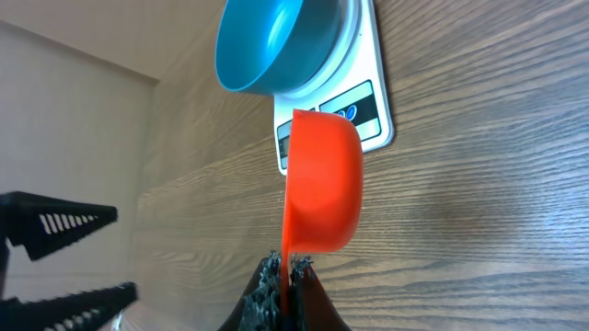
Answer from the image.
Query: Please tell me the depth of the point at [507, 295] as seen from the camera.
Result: The point at [507, 295] sits about 19 centimeters away.
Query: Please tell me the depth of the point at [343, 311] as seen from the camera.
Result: The point at [343, 311] sits about 28 centimeters away.
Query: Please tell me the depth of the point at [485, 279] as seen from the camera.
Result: The point at [485, 279] sits about 20 centimeters away.
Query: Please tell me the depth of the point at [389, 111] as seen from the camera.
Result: The point at [389, 111] sits about 28 centimeters away.
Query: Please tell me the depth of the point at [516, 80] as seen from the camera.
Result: The point at [516, 80] sits about 21 centimeters away.
